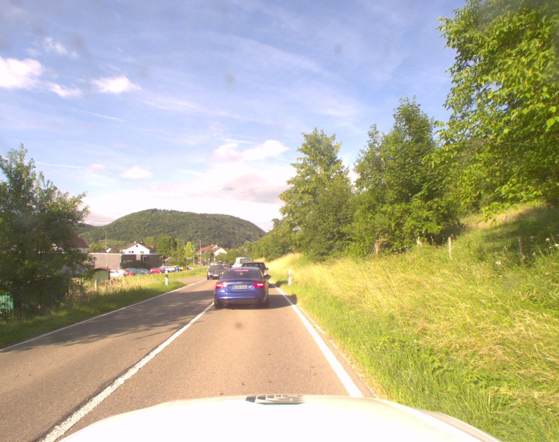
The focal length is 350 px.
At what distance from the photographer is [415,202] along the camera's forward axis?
17206 mm

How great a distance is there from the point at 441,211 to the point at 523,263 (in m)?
7.64

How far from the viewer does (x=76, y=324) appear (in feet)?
28.4

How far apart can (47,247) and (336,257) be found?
17362mm

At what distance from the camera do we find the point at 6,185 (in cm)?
1141

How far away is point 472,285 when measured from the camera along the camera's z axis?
8.22 meters

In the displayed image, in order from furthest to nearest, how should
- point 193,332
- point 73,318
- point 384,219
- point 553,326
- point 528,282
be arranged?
point 384,219
point 73,318
point 193,332
point 528,282
point 553,326

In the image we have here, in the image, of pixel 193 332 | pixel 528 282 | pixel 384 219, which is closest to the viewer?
pixel 528 282

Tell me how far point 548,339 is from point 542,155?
348 centimetres

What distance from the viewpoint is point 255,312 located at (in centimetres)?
1051

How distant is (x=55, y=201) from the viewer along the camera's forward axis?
10.7m

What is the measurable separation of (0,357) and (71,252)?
7385 millimetres

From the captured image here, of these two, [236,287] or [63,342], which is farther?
[236,287]

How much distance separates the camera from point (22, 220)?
35.7 ft

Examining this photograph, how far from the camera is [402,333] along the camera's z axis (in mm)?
6545

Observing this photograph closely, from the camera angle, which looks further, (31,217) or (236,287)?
(31,217)

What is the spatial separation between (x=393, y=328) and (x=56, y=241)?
11.6 m

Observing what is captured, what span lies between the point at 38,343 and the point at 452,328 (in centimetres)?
788

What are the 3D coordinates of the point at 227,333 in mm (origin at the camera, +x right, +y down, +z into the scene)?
(-1117, 2388, 7283)

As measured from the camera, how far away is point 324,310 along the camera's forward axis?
372 inches

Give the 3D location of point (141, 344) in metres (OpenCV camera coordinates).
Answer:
(-2.60, 2.30, 6.35)

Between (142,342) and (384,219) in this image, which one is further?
(384,219)

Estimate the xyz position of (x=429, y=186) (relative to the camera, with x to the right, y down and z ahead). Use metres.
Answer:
(6.74, -1.48, 16.34)
